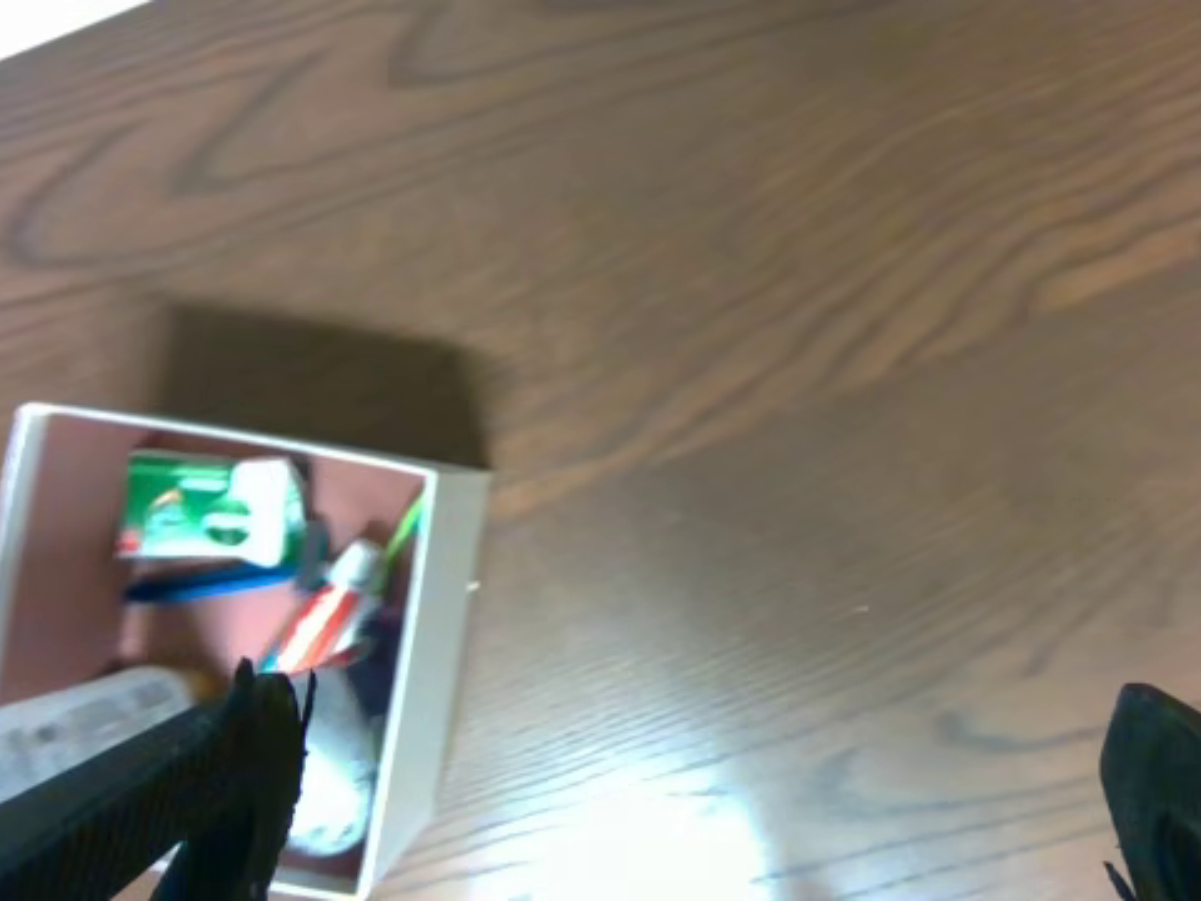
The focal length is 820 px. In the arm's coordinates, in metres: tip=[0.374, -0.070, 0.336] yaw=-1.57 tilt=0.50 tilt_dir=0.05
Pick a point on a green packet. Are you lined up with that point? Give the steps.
Green packet: at (211, 504)
Spot straight below the gripper: (717, 556)
Offset right in the image ≈ -0.264 m
Offset up in the image ≈ 0.025 m
Image right, in the arm's axes = (cos(yaw), sin(yaw)) = (cos(-1.57), sin(-1.57)) = (0.001, -1.000)
Image up, in the arm's axes = (-sin(yaw), cos(yaw)) = (1.000, 0.001)
Move = offset right × image right + offset up × image up = -0.264 × (0.001, -1.000) + 0.025 × (1.000, 0.001) = (0.025, 0.264) m
New position = tip + move = (0.374, -0.070) + (0.025, 0.264) = (0.399, 0.194) m
Distance to move = √(0.025² + 0.264²) = 0.265 m
Lined up (within 0.02 m)? 0.265 ≥ 0.02, so no
